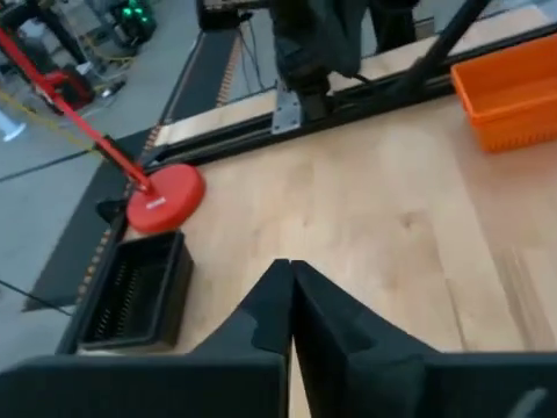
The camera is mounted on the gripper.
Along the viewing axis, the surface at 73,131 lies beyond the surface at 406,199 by 111.6 inches.
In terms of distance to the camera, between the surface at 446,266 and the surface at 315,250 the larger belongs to the surface at 315,250.
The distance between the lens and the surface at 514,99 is 19.1 inches.
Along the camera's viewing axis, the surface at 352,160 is 21.6 inches out.
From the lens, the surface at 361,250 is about 17.6 inches away.
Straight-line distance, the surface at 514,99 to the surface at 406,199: 7.5 inches.
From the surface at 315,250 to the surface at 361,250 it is 2.3 inches.
